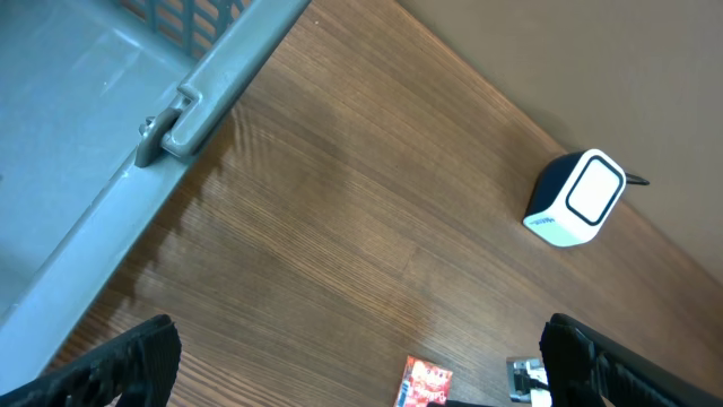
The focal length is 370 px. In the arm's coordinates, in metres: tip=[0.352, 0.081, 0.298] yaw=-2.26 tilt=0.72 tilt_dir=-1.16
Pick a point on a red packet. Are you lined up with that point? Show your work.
Red packet: pixel (425, 379)
Spot straight below the gripper: (248, 284)
Offset right in the picture ≈ 0.211 m
Offset up in the picture ≈ -0.113 m
Picture right, in the arm's axes = (cos(yaw), sin(yaw)) = (cos(-2.26), sin(-2.26)) = (-0.636, -0.772)
Picture up, in the arm's axes = (-sin(yaw), cos(yaw)) = (0.772, -0.636)
Move = offset right × picture right + offset up × picture up = 0.211 × (-0.636, -0.772) + (-0.113) × (0.772, -0.636) = (-0.221, -0.091) m
Target = tip + move = (0.352, 0.081) + (-0.221, -0.091) = (0.131, -0.010) m
Distance to move = √((-0.221)² + (-0.091)²) = 0.239 m
Lined up (within 0.02 m)? 0.239 ≥ 0.02, so no
